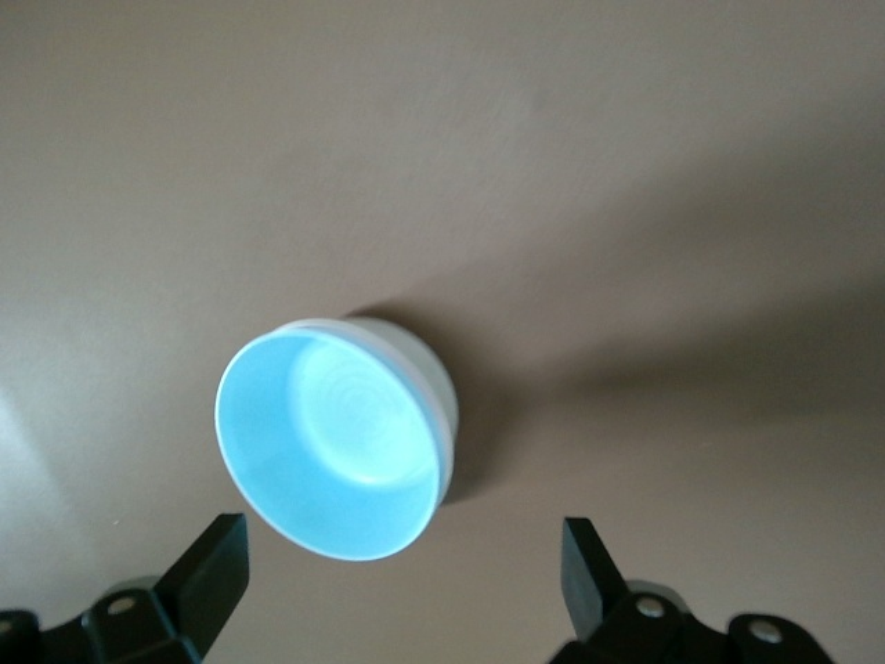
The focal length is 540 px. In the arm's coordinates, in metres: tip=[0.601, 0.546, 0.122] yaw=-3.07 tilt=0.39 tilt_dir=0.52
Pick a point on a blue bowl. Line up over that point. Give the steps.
Blue bowl: pixel (332, 450)
Spot straight below the gripper: (503, 389)
Error right in the image ≈ -0.093 m
Error up in the image ≈ -0.042 m
Image right, in the arm's axes = (cos(yaw), sin(yaw)) = (cos(-3.07), sin(-3.07)) = (-0.997, -0.072)
Image up, in the arm's axes = (-sin(yaw), cos(yaw)) = (0.072, -0.997)
Move = error right × image right + error up × image up = -0.093 × (-0.997, -0.072) + (-0.042) × (0.072, -0.997) = (0.090, 0.049) m
New position = tip + move = (0.601, 0.546) + (0.090, 0.049) = (0.691, 0.595) m
Length of the move = √(0.090² + 0.049²) = 0.102 m
Already lined up (within 0.02 m)? 0.102 ≥ 0.02, so no
